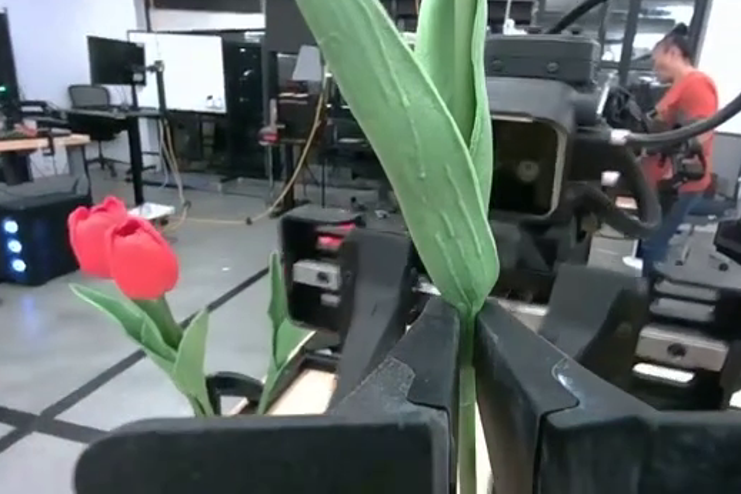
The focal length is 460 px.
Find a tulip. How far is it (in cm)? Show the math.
Position in the image: (93, 222)
Edge pixels: (83, 269), (103, 199)
Size in the image = sqrt((103 - 83)^2 + (269 - 199)^2) = 73 px
Real size ≈ 4.3 cm
Distance = focal length * real size / size in the image = 460 * 4.3 / 73 = 27.1 cm
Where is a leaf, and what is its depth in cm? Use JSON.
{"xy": [187, 374], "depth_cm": 30.1}
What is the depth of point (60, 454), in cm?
158.7
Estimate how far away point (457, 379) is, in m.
0.07
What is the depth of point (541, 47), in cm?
21.2
